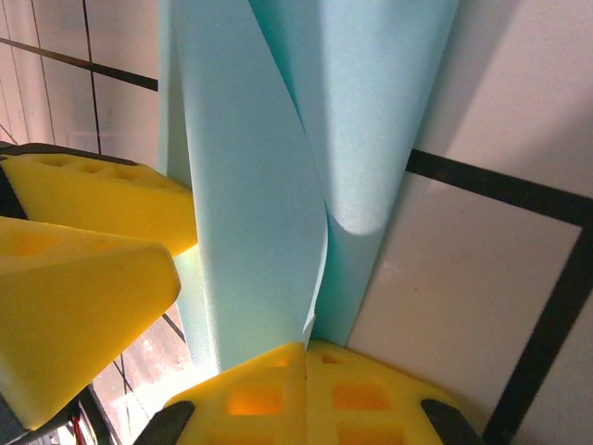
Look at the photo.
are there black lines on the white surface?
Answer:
yes, there are black lines across it.
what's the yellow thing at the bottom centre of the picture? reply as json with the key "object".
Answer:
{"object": "gripper fingers"}
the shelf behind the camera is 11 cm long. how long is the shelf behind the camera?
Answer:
11 cm
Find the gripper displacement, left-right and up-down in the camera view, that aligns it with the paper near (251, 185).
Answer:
Left: 13mm, then up: 42mm
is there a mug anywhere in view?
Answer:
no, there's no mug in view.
